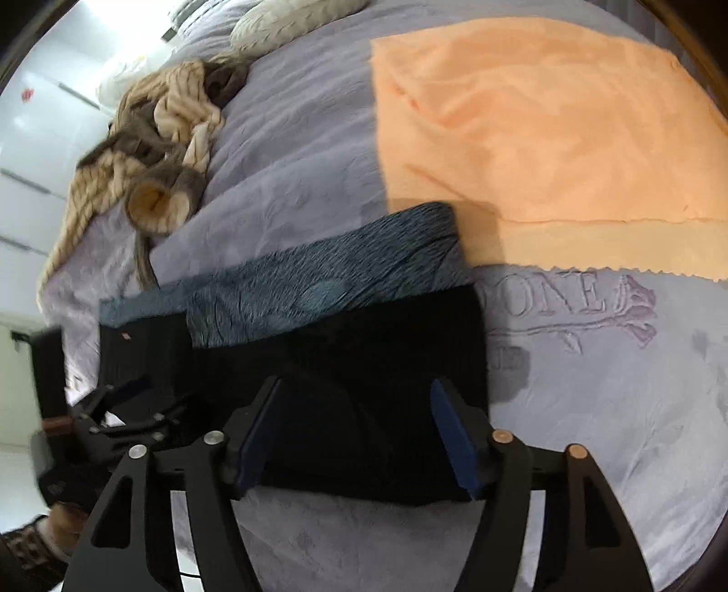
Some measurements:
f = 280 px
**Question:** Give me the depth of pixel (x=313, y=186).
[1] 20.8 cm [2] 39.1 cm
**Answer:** [1] 20.8 cm

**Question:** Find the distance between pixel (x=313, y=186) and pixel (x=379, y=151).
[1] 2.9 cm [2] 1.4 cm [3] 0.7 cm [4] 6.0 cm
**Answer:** [4] 6.0 cm

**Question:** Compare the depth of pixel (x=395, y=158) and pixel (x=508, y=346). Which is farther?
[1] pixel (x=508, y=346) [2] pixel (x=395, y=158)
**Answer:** [2] pixel (x=395, y=158)

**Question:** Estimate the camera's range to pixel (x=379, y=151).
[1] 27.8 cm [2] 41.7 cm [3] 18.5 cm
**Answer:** [3] 18.5 cm

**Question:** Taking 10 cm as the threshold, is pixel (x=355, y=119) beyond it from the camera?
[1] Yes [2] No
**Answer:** [1] Yes

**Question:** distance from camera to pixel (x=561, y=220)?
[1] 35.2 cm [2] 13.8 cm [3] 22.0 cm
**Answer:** [2] 13.8 cm

